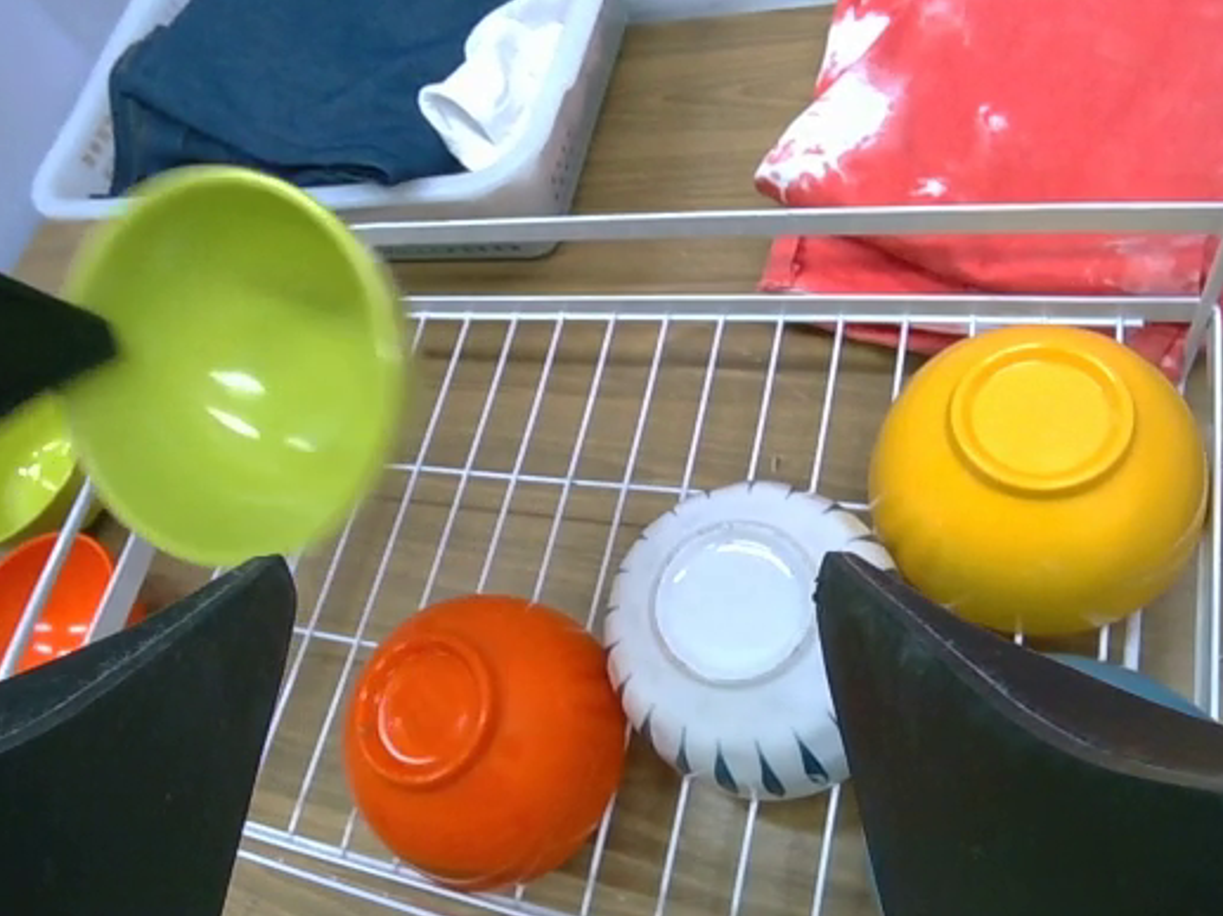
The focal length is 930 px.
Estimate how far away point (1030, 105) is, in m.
0.416
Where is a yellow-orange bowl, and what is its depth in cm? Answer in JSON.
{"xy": [1042, 458], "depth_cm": 28.2}
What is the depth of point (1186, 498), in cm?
28.5
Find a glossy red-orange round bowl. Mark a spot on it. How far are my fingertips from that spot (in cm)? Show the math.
Where the fingertips would meet: pixel (550, 580), depth: about 14.9 cm
Glossy red-orange round bowl: pixel (483, 725), depth: about 30.8 cm
Ahead = object depth - fingertip depth = 30.8 - 14.9 = 15.9 cm
Right of the fingertips: about -2.9 cm
Down from the fingertips: about 6.9 cm
Distance = sqrt(ahead^2 + right^2 + down^2) = sqrt(15.9^2 + (-2.9)^2 + 6.9^2) = 17.6 cm
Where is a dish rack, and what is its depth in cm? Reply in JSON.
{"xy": [578, 415], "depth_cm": 47.4}
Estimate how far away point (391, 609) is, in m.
0.462
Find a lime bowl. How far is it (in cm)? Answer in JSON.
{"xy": [237, 429], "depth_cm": 29.4}
